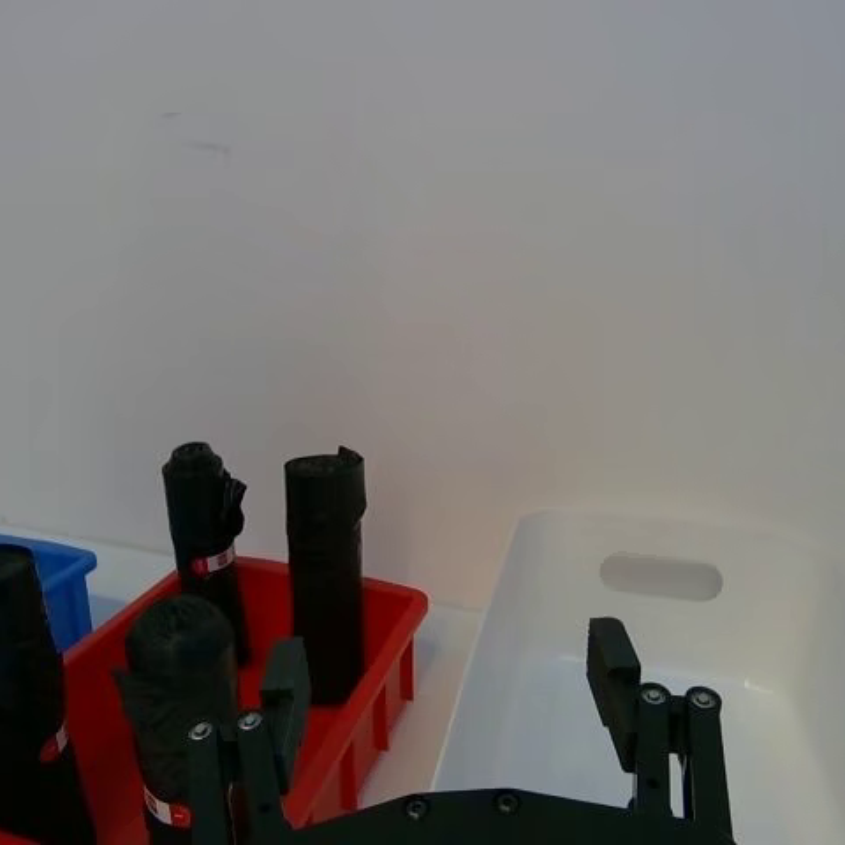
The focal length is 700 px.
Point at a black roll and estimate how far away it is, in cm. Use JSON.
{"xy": [326, 502], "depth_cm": 40.7}
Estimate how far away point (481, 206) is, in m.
0.470
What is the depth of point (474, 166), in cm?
46.4
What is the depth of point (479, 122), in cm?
45.5
